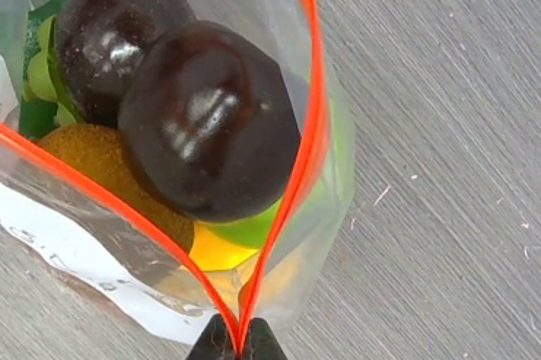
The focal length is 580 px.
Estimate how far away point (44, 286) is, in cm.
34.0
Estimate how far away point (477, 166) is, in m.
0.38
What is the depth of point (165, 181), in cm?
17.1
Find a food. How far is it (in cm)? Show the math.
Pixel: (206, 120)
Edges: (172, 205), (253, 44)
Apparent span = √((253 − 172)² + (205 − 44)²) = 180 px
True span ≈ 5.4 cm
Depth = focal length × true span / apparent span = 580 × 5.4 / 180 = 17.4 cm
